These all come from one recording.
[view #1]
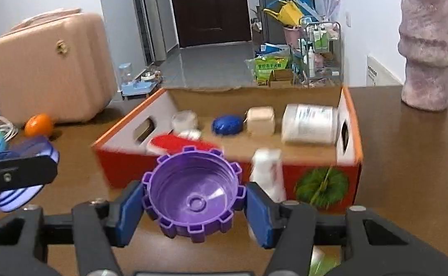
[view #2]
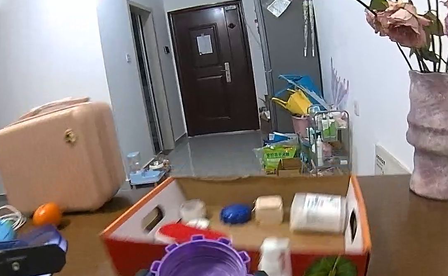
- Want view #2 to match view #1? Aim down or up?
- down
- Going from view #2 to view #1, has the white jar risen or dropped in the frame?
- risen
